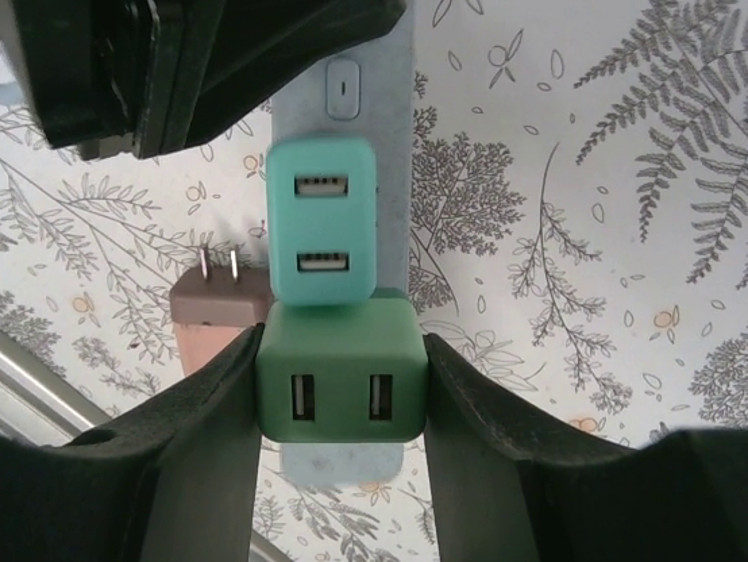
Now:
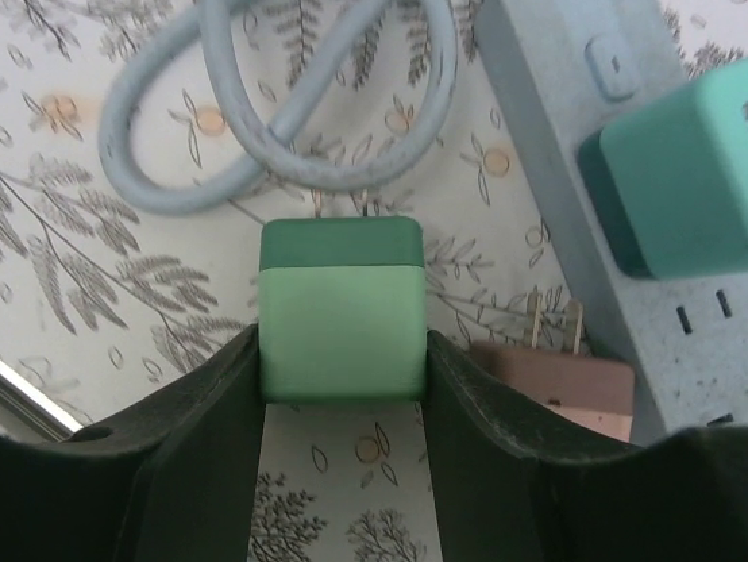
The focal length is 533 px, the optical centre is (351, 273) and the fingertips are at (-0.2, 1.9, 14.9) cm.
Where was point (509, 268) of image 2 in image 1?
[173, 212]
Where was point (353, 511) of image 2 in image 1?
[74, 334]
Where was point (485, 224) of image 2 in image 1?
[155, 180]
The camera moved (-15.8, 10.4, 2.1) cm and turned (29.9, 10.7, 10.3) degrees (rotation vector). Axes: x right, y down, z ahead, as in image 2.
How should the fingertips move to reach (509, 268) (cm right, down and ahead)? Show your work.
In image 1: (173, 212)
Lens distortion: small
Without the rotation = (173, 212) rotated by (-29.9, -10.7, -10.3) degrees = (44, 563)
Shift in x = 44 - 509 = -465 px
Pixels from centre = 44 - 351 = -307 px
Depth = (focal length × move right - pixels from centre × move ahead) / shift = (533 × (-15.8) - (-307) × 2.1) / (-465) = (-8421.4 - (-644.7)) / (-465) = -7776.7 / (-465) = 16.7 cm
Right of the camera = (x - centre x) × depth / focal length = (509 - 351) × 16.7 / 533 = 5.0 cm
Down from the camera = (y - centre y) × depth / focal length = (268 - 273) × 16.7 / 533 = -0.2 cm
From the fingertips = (right, down, depth) - fingertips = (5.0, -0.2, 16.7) - (-0.2, 1.9, 14.9) = (5.2, -2.1, 1.8) cm
Between the fingers? no
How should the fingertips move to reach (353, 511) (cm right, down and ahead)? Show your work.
In image 1: (74, 334)
Lens distortion: small
Without the rotation = (74, 334) rotated by (-29.9, -10.7, -10.3) degrees = (-126, 798)
Shift in x = -126 - 353 = -479 px
Pixels from centre = -126 - 351 = -477 px
Depth = (focal length × move right - pixels from centre × move ahead) / shift = (533 × (-15.8) - (-477) × 2.1) / (-479) = (-8421.4 - (-1001.7)) / (-479) = -7419.7 / (-479) = 15.5 cm
Right of the camera = (x - centre x) × depth / focal length = (353 - 351) × 15.5 / 533 = 0.1 cm
Down from the camera = (y - centre y) × depth / focal length = (511 - 273) × 15.5 / 533 = 6.9 cm
From the fingertips = (right, down, depth) - fingertips = (0.1, 6.9, 15.5) - (-0.2, 1.9, 14.9) = (0.3, 5.0, 0.6) cm
Between the fingers? no
